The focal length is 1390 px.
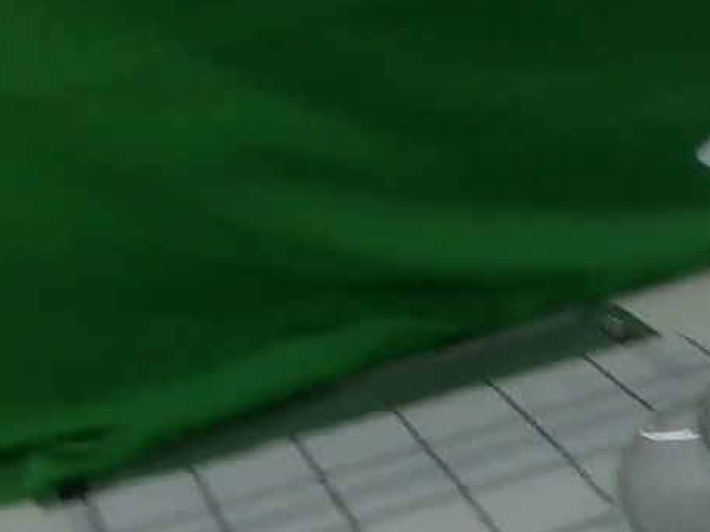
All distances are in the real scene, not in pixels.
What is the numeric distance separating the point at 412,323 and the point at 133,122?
0.538 feet

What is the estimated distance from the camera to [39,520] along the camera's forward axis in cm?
57.3

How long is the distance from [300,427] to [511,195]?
5.96 inches

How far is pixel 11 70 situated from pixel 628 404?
0.952 feet

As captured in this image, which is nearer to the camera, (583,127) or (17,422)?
(17,422)

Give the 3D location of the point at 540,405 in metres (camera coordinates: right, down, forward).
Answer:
(0.080, 0.061, 0.603)

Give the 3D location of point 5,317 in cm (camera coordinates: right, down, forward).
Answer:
(-15.0, 2.2, 59.7)

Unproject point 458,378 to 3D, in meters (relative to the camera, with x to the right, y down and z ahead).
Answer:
(0.047, 0.051, 0.635)

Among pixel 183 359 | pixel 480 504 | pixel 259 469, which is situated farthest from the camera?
pixel 183 359

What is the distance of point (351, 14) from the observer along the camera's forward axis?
0.603 metres

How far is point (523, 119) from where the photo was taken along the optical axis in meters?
0.652

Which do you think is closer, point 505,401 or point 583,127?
point 505,401

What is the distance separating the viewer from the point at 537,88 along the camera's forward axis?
2.129 feet

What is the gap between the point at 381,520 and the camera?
541mm

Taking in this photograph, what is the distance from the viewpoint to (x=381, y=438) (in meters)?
0.596

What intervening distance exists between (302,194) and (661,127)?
18.3 centimetres

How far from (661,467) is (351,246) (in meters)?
0.181

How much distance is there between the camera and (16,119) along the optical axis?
0.565m

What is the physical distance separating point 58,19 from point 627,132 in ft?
0.899

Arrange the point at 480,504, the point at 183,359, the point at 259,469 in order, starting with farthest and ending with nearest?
the point at 183,359 > the point at 259,469 > the point at 480,504

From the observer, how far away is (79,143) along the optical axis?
0.576 metres

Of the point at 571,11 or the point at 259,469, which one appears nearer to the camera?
the point at 259,469

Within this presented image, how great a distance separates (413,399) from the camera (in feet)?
2.045
